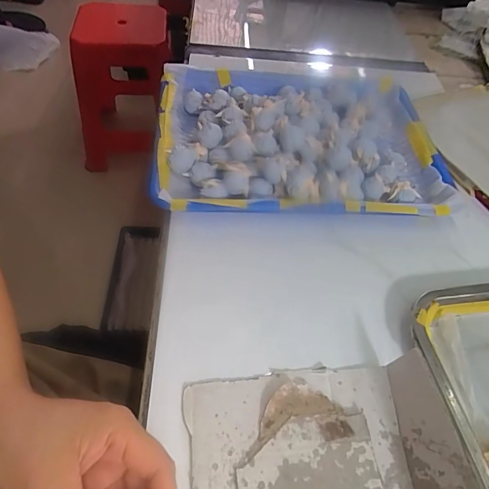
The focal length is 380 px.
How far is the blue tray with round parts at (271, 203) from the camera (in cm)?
45.9
